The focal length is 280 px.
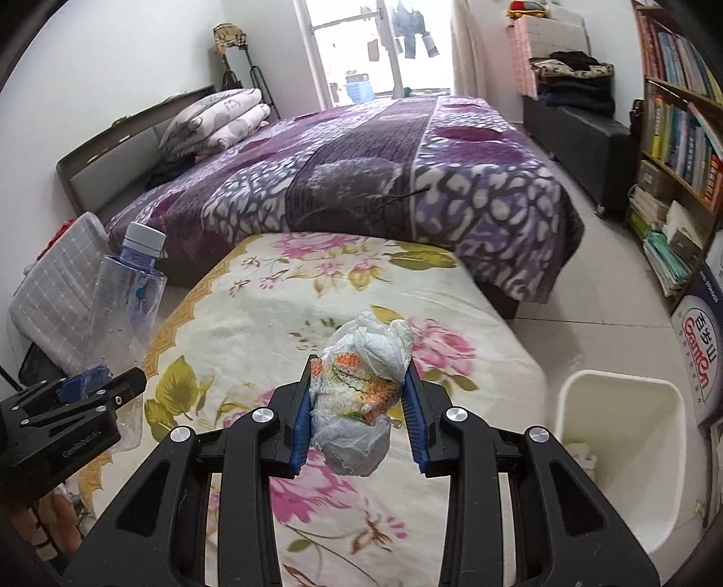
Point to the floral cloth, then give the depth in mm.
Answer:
(280,307), 392 mm

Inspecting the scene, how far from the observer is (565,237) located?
42.5 centimetres

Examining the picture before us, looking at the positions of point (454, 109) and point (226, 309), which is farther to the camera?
point (454, 109)

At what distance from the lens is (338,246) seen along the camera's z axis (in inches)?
19.11

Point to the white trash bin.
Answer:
(619,456)

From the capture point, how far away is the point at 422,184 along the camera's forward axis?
1.483ft

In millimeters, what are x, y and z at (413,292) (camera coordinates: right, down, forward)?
(70, -3, 375)

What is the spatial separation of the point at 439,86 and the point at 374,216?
2273 mm

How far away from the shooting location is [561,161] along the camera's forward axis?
113.0 centimetres

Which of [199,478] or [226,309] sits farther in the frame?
[226,309]

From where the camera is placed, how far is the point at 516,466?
0.06 m

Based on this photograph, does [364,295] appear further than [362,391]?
Yes

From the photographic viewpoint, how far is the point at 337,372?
0.10m

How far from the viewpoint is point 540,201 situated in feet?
1.25

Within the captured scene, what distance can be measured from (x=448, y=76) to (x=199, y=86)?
82.37 inches

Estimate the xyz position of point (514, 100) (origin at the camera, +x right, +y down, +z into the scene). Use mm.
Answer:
(1242, -1584, 1599)

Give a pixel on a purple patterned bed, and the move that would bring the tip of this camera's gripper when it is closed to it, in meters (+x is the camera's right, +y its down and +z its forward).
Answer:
[384,172], offset (0.041, -0.263, 0.351)

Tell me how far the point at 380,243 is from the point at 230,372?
1.036 ft

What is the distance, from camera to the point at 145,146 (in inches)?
47.84

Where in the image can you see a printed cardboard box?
(698, 357)

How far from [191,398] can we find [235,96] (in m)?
1.89
